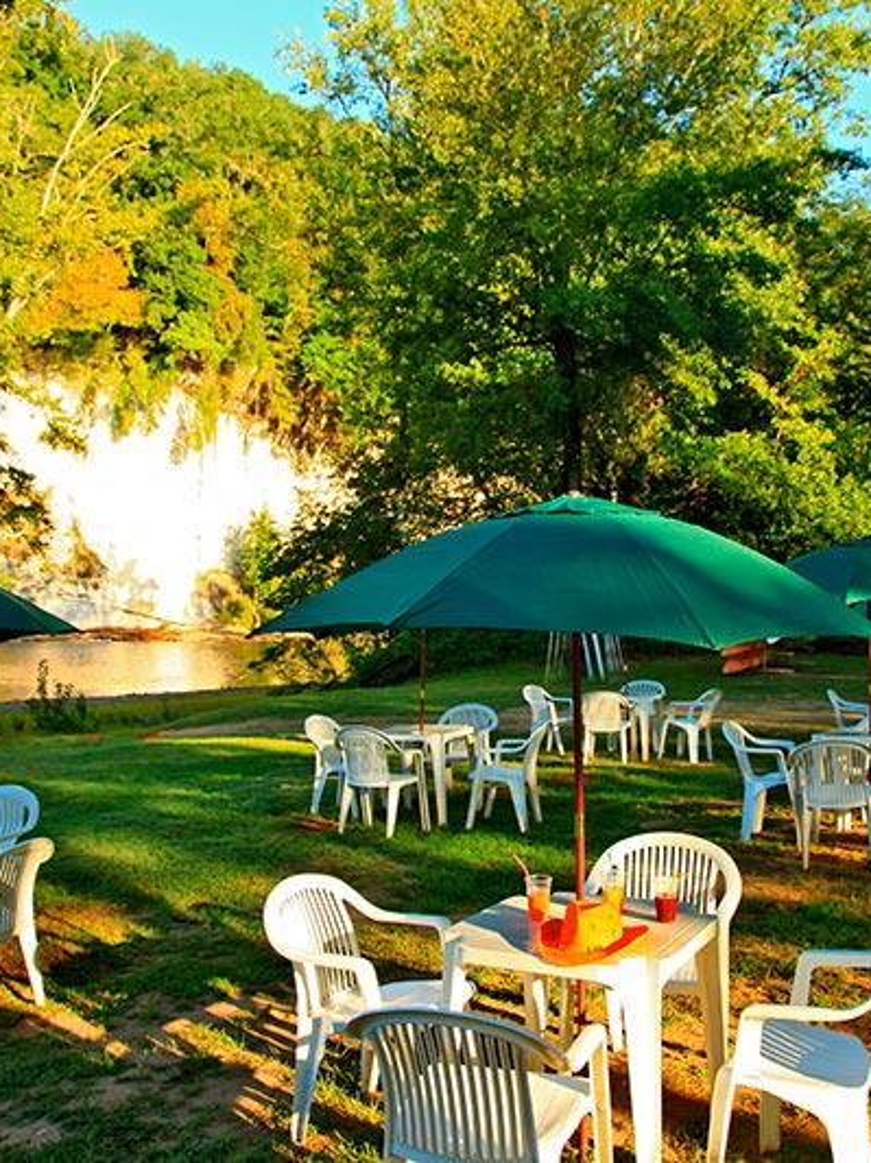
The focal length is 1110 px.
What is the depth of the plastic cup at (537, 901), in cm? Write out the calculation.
Endpoints: (539, 874), (537, 925)
Physical span ≈ 16.4 cm
Span in pixels = √((539 - 537)² + (925 - 874)²) = 51 px
Depth = focal length × physical span / span in pixels = 1110 × 16.4 / 51 = 356.9 cm
